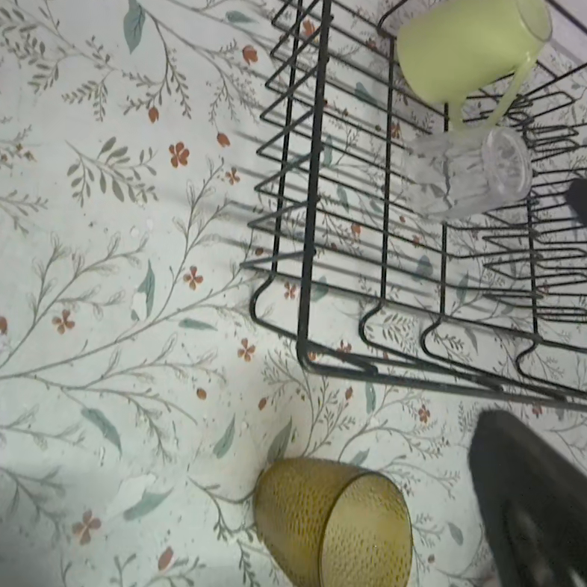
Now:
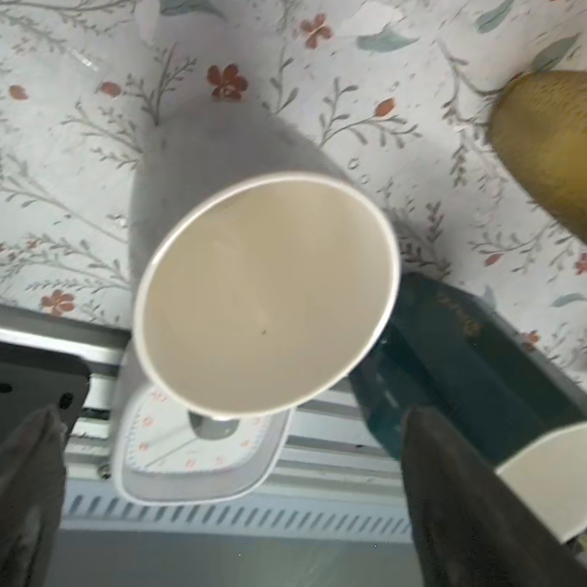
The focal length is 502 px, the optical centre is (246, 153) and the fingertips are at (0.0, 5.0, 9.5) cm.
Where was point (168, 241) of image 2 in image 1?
out of view
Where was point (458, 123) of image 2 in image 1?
[232, 535]
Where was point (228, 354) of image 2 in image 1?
out of view
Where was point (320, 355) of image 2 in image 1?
out of view
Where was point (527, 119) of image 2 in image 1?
[272, 519]
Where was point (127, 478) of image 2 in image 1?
out of view
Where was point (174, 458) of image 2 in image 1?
out of view
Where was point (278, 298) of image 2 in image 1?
out of view
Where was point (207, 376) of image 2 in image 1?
out of view
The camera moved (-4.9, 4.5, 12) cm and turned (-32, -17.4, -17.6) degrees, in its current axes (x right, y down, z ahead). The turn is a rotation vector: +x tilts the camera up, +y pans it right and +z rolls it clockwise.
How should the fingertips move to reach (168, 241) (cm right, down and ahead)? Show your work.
In image 1: out of view, so can't triangulate
Estimated depth ≈ 12.5 cm
Right of the camera = (x - centre x) × depth / focal length = (168 - 246) × 12.5 / 502 = -1.9 cm
Down from the camera = (y - centre y) × depth / focal length = (241 - 153) × 12.5 / 502 = 2.2 cm
From the fingertips = (right, down, depth) - fingertips = (-1.9, 2.2, 12.5) - (0.0, 5.0, 9.5) = (-1.9, -2.8, 3.0) cm
Between the fingers? no
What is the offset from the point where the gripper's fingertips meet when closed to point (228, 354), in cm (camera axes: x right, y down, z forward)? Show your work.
In image 1: out of view, so can't triangulate
Estimated depth ≈ 16.9 cm
Right of the camera ≈ -0.6 cm
Down from the camera ≈ 6.3 cm
From the fingertips = (right, down, depth) - fingertips = (-0.6, 6.3, 16.9) - (0.0, 5.0, 9.5) = (-0.6, 1.3, 7.4) cm
Between the fingers? no
